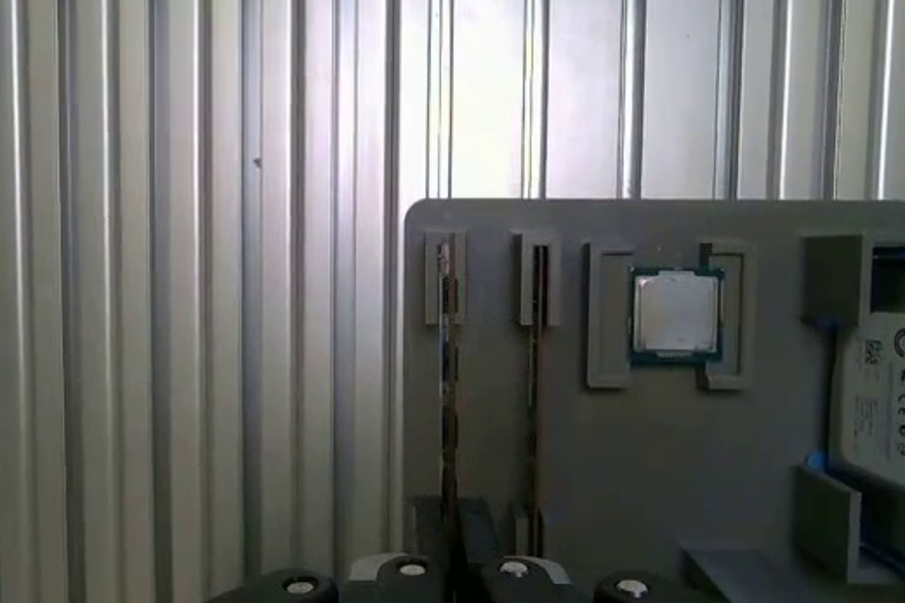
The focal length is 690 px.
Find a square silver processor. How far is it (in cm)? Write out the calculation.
Pixel: (673, 299)
Opposite edges: (676, 270), (676, 355)
Span in pixels = 355 - 270 = 85 px
Physical span ~ 3.3 cm
Depth = focal length * physical span / span in pixels = 690 * 3.3 / 85 = 26.8 cm
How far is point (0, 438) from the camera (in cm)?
30.0
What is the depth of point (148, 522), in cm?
29.9
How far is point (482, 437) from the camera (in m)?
0.28
